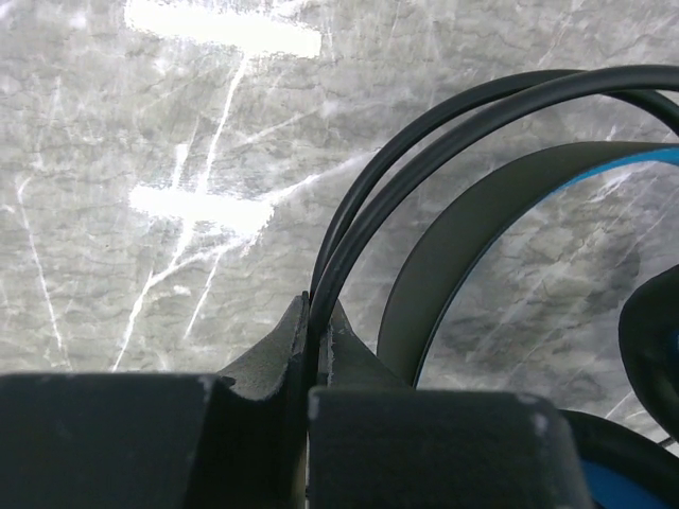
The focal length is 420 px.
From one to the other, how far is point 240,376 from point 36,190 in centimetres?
18.8

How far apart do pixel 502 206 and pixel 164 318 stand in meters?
0.186

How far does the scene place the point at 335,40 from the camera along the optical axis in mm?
179

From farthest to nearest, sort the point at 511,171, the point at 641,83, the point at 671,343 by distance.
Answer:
the point at 671,343 → the point at 511,171 → the point at 641,83

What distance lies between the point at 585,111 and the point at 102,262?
0.824ft

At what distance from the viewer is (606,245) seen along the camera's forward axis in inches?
8.63

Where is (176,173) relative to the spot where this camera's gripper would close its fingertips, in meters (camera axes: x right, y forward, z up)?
(-0.072, 0.050, 0.058)

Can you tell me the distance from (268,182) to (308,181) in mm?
19

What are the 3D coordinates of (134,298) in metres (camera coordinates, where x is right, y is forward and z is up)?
(-0.111, 0.225, -0.023)

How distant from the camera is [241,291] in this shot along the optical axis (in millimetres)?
225

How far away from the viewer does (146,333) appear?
234 mm

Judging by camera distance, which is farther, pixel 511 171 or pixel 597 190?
pixel 597 190

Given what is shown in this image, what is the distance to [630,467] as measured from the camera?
18.1cm

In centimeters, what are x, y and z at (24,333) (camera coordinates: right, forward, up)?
(-17.7, 23.2, -4.3)

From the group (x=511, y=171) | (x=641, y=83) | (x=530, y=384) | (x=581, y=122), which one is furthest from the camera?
(x=530, y=384)

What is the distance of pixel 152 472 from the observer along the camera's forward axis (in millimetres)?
29

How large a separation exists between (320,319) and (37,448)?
84 mm

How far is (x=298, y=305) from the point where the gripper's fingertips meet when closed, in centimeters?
1.8

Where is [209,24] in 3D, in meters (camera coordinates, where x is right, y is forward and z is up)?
(-0.055, 0.176, 0.099)

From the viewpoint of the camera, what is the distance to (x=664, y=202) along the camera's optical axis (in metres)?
0.210

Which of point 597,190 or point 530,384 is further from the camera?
point 530,384

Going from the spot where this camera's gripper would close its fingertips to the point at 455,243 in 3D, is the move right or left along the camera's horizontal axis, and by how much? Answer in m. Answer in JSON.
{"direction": "right", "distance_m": 0.044}

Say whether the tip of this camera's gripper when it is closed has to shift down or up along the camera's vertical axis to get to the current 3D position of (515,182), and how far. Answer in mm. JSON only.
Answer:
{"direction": "up", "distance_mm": 42}

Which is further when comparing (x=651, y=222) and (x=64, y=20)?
(x=651, y=222)

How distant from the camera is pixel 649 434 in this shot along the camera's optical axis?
271 millimetres

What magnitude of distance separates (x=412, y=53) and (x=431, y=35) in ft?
0.035

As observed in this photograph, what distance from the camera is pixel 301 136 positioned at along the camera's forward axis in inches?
7.65
